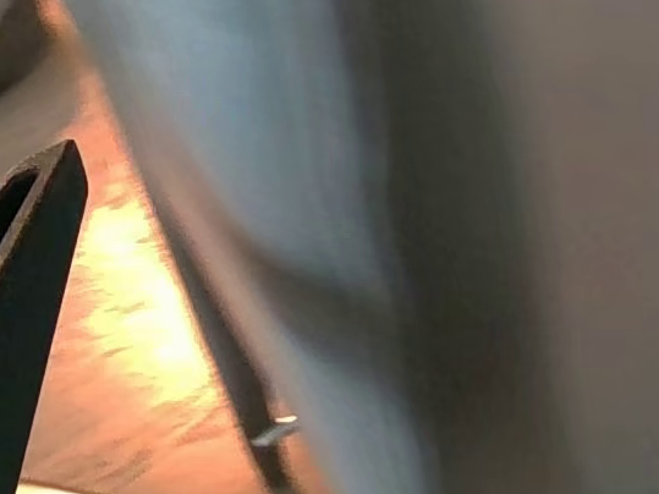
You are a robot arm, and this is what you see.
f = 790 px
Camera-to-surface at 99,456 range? Around 909 millimetres.
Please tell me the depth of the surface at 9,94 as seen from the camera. I'd estimate 1376 millimetres.
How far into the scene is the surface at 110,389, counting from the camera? Somewhere near 962 millimetres.
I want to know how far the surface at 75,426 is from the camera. That's 940 millimetres.
